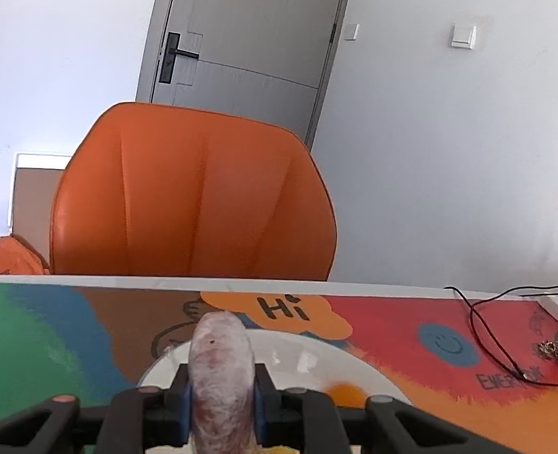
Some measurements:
Along the camera's viewing axis, the point at 94,33 is 1.37 m out.
The scene depth at the point at 190,72 is 1.61 m.
The z-distance from the camera to the orange chair @ 195,203 is 0.66 m.
As for the point at 192,286 and the white plate @ 365,369, the farther away is the point at 192,286.
The camera sees the point at 504,317 at a depth of 0.58 m.
The point at 253,17 appears at a camera distance of 1.62 m.
The Euclidean distance from the orange chair @ 195,203 to the point at 190,72 measures 1.18 m.
